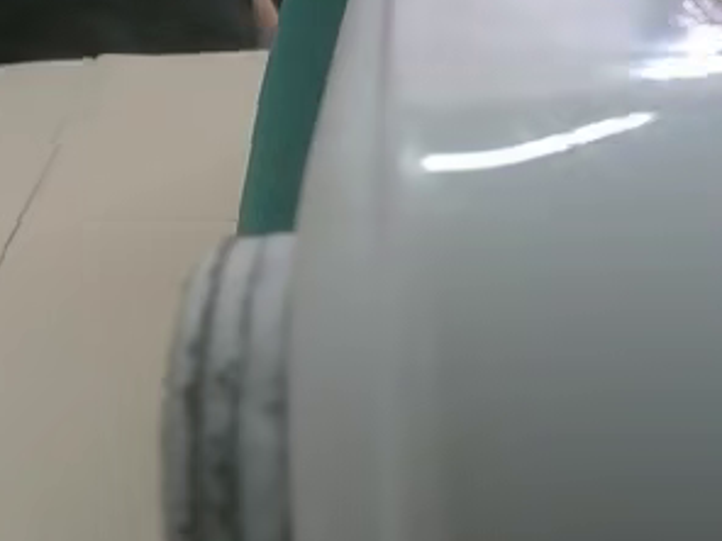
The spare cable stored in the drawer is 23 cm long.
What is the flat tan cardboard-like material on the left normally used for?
Packaging or covering surfaces
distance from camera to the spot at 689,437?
1.7 inches
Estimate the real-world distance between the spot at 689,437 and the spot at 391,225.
0.7 inches
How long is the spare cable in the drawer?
The spare cable is 23 cm long.
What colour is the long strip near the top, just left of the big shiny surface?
The strip is dark green.
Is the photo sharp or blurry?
Blurry
